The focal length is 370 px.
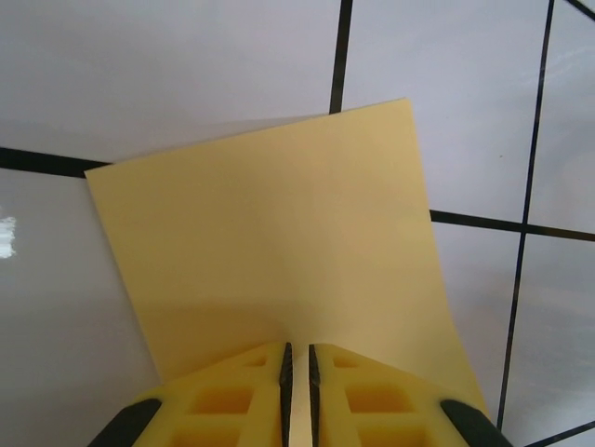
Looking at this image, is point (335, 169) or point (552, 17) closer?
point (335, 169)

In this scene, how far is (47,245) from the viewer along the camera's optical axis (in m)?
0.074

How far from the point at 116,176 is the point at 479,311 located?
0.135m

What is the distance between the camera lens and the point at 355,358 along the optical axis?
0.080m

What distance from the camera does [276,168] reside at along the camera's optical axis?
96 mm

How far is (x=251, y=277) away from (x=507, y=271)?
11.2cm

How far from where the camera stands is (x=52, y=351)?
0.249 feet

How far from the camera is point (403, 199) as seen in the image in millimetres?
118

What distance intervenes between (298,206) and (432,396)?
5.5cm

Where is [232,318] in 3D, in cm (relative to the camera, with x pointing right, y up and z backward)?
(-1.6, -2.3, -9.3)

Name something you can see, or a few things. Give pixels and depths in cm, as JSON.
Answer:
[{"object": "sheet", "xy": [279, 242], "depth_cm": 9.7}]

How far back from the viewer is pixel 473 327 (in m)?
0.142

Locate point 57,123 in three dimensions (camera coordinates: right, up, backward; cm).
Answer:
(-4.8, 2.1, -7.3)

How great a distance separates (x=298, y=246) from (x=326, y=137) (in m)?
0.031

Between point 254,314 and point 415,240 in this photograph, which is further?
point 415,240

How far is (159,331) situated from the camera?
3.37 inches

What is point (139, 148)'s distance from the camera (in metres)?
0.081
